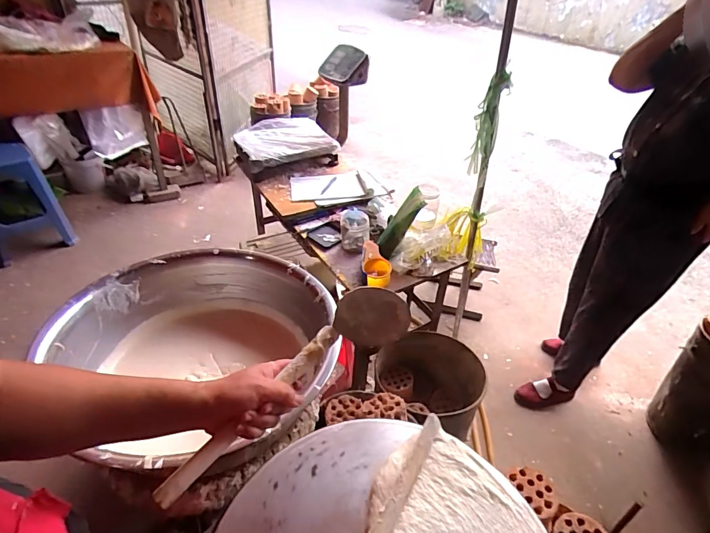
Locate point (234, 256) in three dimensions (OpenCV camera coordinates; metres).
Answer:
(-0.306, -0.025, 1.040)

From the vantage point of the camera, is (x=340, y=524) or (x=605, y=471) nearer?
(x=340, y=524)

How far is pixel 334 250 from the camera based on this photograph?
1267 millimetres

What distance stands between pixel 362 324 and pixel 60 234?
242.8cm

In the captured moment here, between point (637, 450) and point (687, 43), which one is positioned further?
point (637, 450)

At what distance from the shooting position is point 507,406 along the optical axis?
1590 mm

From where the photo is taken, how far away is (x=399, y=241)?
3.867 feet

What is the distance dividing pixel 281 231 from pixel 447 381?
3.603ft

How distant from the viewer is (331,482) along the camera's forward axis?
0.50m

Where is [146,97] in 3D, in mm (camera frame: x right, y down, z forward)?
(-1247, -1008, 2440)

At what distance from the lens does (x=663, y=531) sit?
4.122ft

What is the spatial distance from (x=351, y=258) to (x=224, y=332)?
16.76 inches

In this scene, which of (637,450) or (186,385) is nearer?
(186,385)

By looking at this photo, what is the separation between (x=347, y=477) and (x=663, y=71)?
4.422 feet

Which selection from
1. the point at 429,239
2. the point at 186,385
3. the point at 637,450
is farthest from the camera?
the point at 637,450

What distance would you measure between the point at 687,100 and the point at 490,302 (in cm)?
121.6

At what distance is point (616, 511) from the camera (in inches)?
51.08

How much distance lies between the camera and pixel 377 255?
3.858ft

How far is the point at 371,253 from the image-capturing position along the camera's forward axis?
1.18 meters

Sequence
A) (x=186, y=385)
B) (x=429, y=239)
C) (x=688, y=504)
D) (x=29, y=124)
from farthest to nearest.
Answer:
(x=29, y=124)
(x=688, y=504)
(x=429, y=239)
(x=186, y=385)

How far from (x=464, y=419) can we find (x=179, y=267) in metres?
0.84

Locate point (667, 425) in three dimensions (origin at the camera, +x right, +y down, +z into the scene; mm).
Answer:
(1128, 576, 1475)

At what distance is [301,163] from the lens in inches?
66.74
